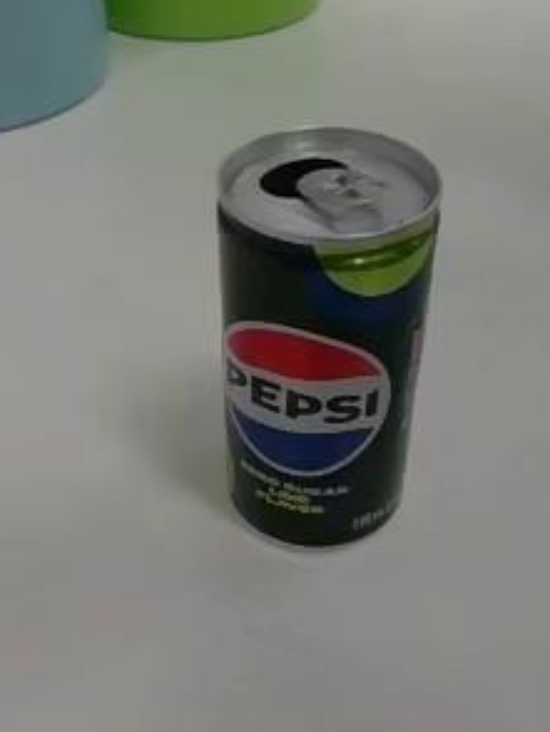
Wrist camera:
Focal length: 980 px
<question>how far away is the spot at pixel (x=28, y=98) from the camera in this shot
A rough figure will do.</question>
<answer>Approx. 47 centimeters.</answer>
<question>Locate a can with one point. Don't guess: give "None" if it isn't shown.</question>
<answer>(x=327, y=337)</answer>
<question>i need the depth for the spot at pixel (x=456, y=257)
A rough figure will do.</question>
<answer>Approx. 39 centimeters.</answer>
